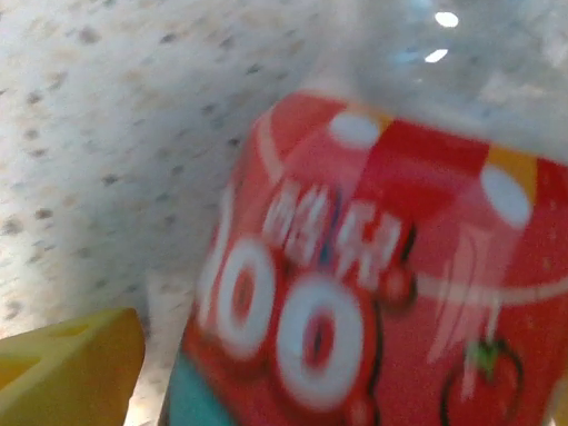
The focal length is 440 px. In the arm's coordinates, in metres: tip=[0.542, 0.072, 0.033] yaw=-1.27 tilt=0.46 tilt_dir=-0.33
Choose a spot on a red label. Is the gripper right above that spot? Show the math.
Red label: at (399, 269)
Where the gripper would land: (337, 329)
Offset right in the picture ≈ -0.001 m
Offset up in the picture ≈ 0.024 m
Picture right, in the arm's axes = (cos(yaw), sin(yaw)) = (cos(-1.27), sin(-1.27)) = (0.296, -0.955)
Picture up, in the arm's axes = (-sin(yaw), cos(yaw)) = (0.955, 0.296)
Move = offset right × picture right + offset up × picture up = -0.001 × (0.296, -0.955) + 0.024 × (0.955, 0.296) = (0.023, 0.008) m
Goal = tip + move = (0.542, 0.072) + (0.023, 0.008) = (0.565, 0.080) m
Length of the move = √(0.023² + 0.008²) = 0.024 m
Lined up (within 0.02 m)? 0.024 ≥ 0.02, so no
